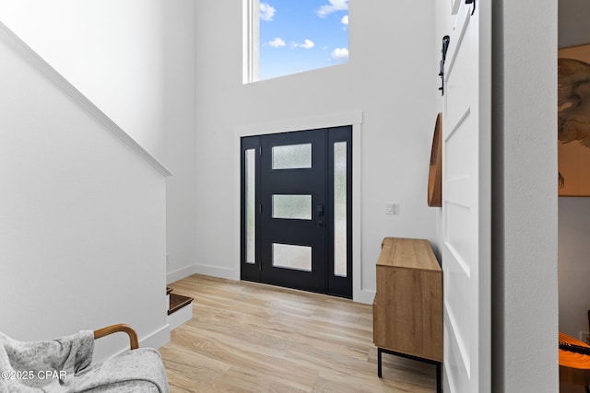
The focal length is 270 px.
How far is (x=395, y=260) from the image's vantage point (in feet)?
6.05

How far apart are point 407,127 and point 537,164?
7.46ft

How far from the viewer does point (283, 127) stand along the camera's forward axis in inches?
131

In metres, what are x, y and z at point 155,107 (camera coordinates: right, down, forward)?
(-1.79, -1.15, 3.41)

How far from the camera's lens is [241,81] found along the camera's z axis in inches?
144

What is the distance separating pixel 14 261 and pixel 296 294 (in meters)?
2.48

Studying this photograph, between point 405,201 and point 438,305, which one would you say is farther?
point 405,201

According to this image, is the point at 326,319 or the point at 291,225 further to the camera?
the point at 291,225

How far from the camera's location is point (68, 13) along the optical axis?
2.62 m

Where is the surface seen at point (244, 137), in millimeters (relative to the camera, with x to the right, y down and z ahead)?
(-684, -803, 3619)

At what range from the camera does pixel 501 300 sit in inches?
27.0

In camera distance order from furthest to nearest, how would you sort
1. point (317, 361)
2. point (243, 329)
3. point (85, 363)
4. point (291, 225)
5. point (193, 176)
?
point (193, 176) → point (291, 225) → point (243, 329) → point (317, 361) → point (85, 363)

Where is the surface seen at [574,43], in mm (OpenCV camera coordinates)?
(1389, -760, 1320)

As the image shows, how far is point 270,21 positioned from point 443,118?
10.7 feet

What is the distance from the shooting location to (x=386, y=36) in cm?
283

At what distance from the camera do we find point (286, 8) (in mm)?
3615

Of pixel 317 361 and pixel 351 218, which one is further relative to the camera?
pixel 351 218

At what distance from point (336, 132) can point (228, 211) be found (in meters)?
1.82

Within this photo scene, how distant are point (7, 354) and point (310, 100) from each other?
3.10m

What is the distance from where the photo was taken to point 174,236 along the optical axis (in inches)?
143

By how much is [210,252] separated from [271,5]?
361cm

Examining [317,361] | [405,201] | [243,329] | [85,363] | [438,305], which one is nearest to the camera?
[85,363]

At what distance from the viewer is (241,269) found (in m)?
3.63
